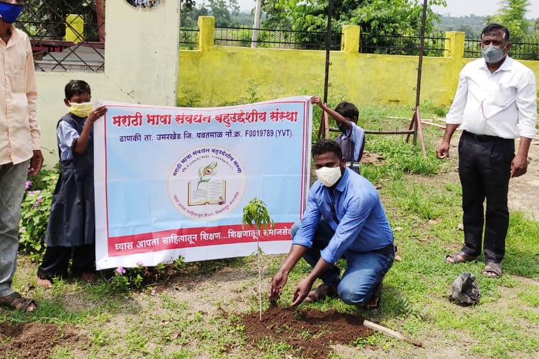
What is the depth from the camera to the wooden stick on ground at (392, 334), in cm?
344.3
